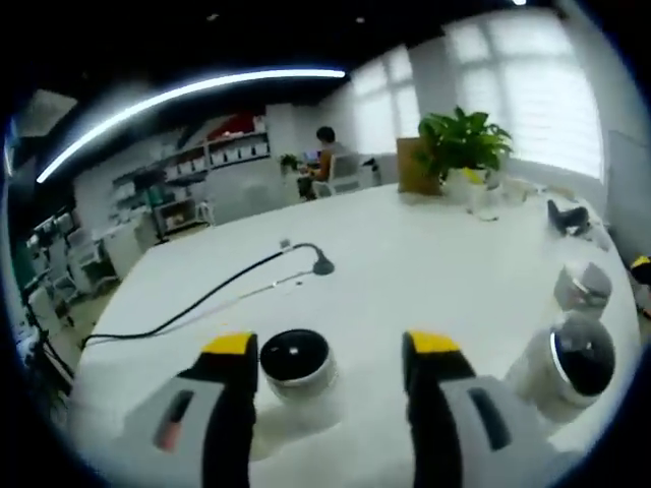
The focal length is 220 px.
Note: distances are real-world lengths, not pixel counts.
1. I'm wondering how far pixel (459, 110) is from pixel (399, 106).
101 inches.
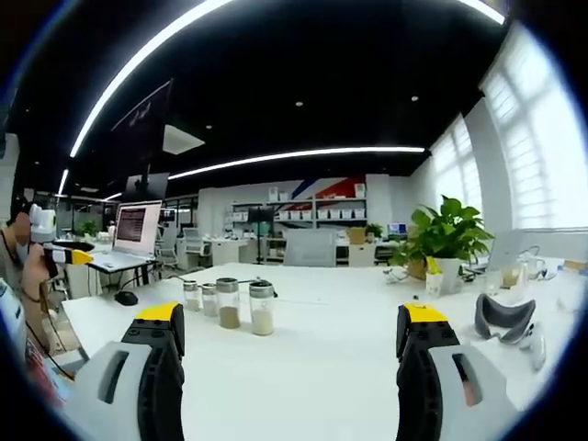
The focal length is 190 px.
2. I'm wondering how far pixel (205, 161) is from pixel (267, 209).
82 inches.
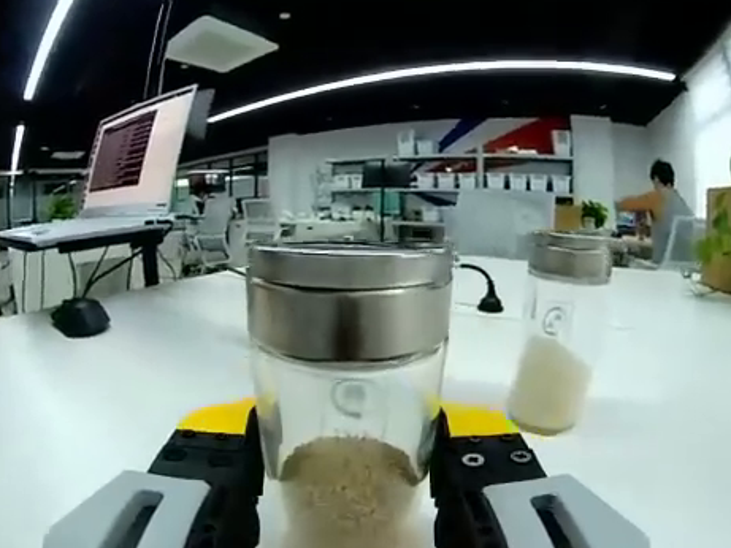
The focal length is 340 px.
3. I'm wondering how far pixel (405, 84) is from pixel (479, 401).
202 inches.
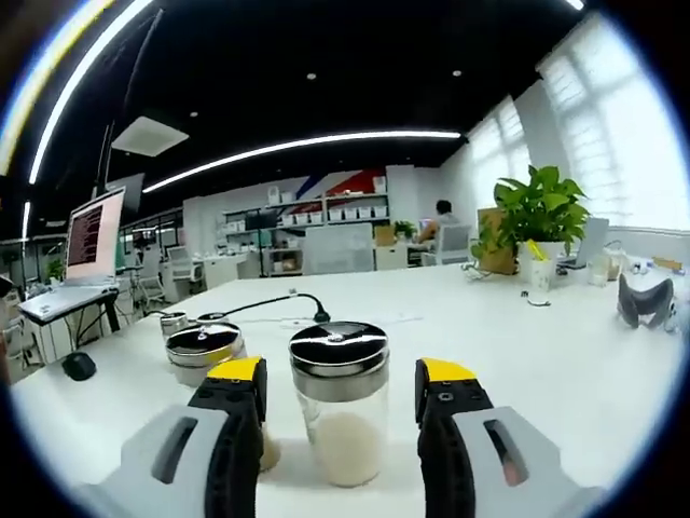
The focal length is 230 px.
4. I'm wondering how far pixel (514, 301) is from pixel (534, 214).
11 inches.
